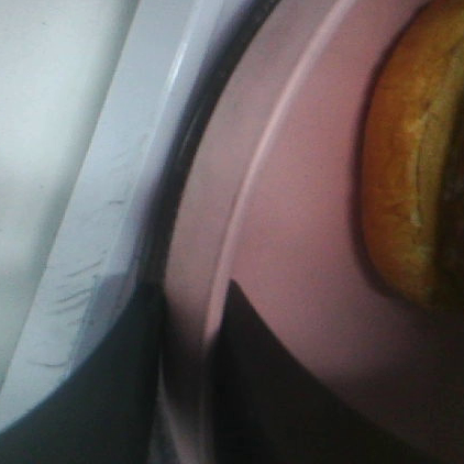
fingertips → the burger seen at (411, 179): 0.072 metres
